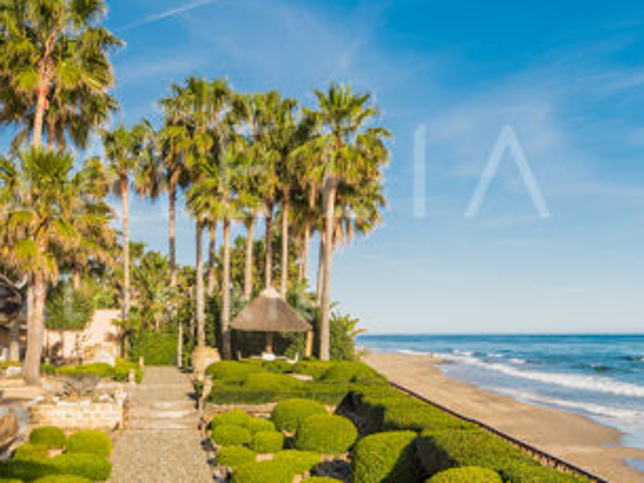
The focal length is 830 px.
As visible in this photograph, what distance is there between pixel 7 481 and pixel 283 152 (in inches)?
1054

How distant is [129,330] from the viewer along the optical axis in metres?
37.6

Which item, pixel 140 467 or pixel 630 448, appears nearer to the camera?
pixel 140 467

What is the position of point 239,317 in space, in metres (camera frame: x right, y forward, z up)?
(-3.24, 30.89, -2.82)

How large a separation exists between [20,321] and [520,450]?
27232 millimetres

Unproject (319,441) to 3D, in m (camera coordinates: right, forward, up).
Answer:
(-0.17, 15.61, -3.67)

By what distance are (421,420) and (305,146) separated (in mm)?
20865

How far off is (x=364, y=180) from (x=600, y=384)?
82.0ft

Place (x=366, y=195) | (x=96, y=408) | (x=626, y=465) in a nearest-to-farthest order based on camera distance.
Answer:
1. (x=96, y=408)
2. (x=626, y=465)
3. (x=366, y=195)

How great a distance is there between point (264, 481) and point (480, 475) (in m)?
4.38

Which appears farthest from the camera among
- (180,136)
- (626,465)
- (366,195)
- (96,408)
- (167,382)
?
(366,195)

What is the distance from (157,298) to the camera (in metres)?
41.8

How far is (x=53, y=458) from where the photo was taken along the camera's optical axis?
43.0 ft

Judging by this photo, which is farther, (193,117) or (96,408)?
(193,117)

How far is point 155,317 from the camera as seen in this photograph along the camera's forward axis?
4089 centimetres

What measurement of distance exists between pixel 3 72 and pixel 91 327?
1707 centimetres

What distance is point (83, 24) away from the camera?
81.8ft

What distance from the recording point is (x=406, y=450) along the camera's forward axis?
12701mm

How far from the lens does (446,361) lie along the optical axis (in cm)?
8011

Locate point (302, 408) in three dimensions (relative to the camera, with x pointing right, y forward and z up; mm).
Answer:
(-544, 17875, -3509)

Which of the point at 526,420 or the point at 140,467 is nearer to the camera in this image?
the point at 140,467

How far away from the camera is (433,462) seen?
38.4 ft

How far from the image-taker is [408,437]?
43.5 feet
